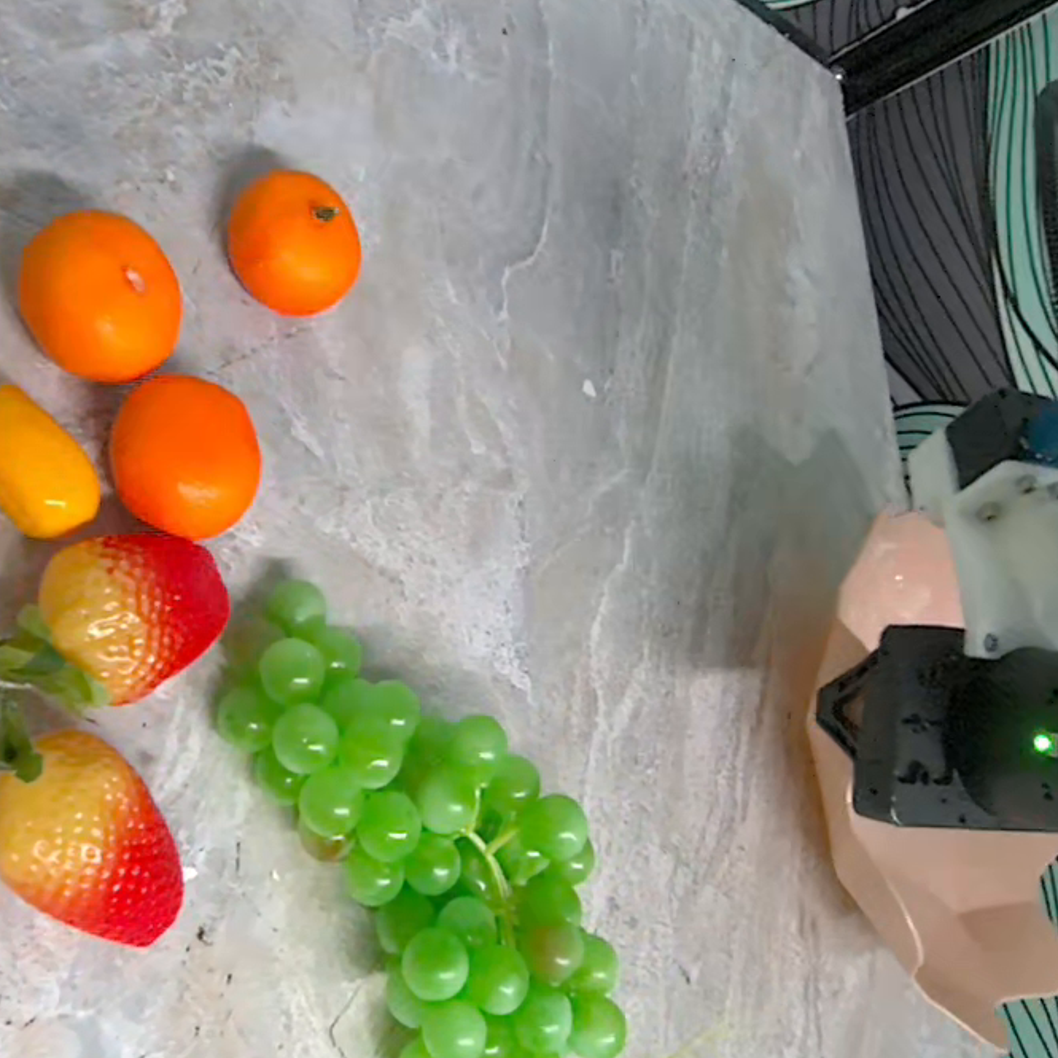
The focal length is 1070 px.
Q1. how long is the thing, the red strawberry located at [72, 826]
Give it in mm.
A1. That's around 54 millimeters.

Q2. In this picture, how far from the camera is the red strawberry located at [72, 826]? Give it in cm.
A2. The depth is 25.1 centimeters.

